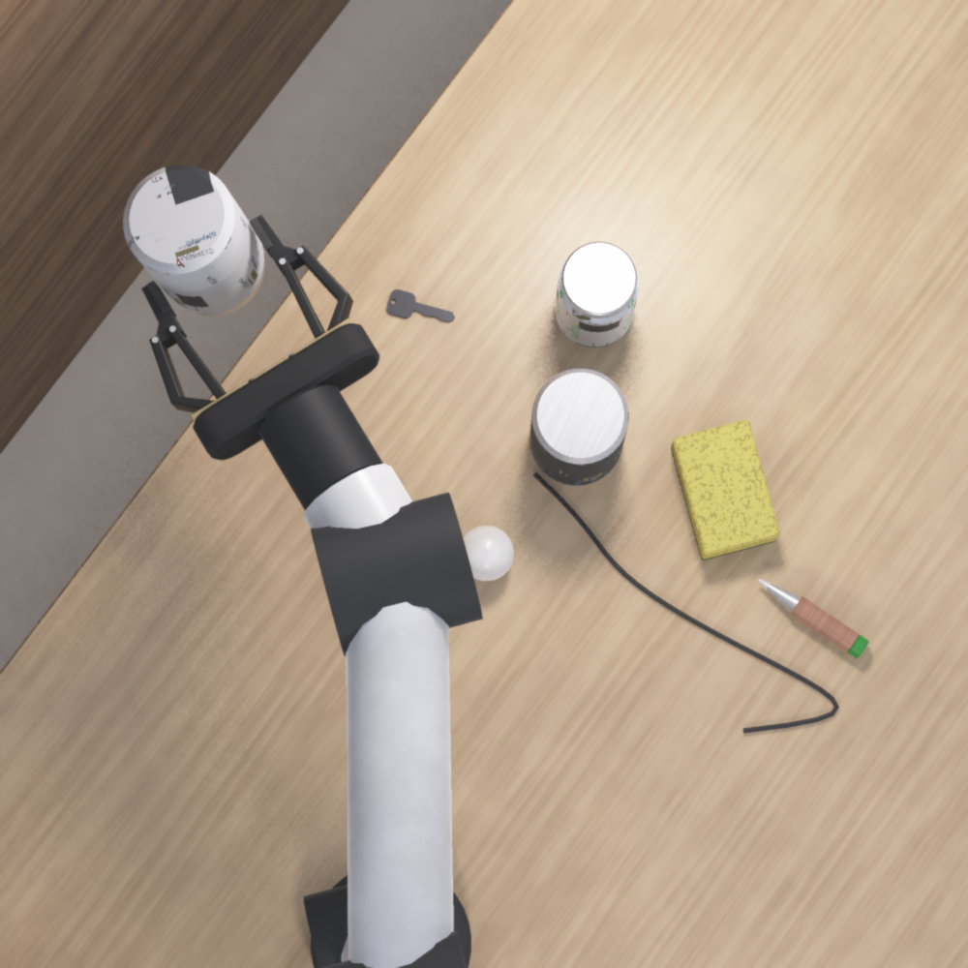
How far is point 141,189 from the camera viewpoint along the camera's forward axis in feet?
7.320

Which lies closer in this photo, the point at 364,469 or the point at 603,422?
the point at 364,469

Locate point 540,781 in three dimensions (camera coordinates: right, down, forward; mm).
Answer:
(44, 232, 2437)

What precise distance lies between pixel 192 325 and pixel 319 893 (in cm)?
99.5

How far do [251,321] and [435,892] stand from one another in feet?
3.701

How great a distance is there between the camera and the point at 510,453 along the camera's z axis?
2.479m

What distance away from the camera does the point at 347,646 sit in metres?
2.190

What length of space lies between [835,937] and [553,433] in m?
0.450

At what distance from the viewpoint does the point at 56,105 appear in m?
2.551

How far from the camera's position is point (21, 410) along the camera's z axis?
3.091 m

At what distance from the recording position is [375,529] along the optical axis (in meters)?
2.185

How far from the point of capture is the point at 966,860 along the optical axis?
2.427 metres

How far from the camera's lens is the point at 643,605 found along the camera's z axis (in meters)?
2.459

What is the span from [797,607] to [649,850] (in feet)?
0.728

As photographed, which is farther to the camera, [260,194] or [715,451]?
[260,194]

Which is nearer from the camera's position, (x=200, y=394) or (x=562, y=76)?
(x=562, y=76)

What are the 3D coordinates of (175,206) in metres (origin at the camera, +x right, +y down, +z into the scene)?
(-0.220, -0.198, 2.225)

